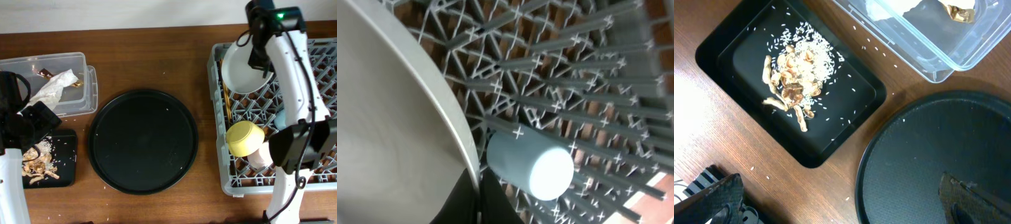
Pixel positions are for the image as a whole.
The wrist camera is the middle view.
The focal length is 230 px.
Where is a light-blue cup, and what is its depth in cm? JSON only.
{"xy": [531, 167], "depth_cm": 22.6}
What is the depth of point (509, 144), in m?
0.263
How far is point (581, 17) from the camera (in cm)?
35.6
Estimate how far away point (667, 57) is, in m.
0.324
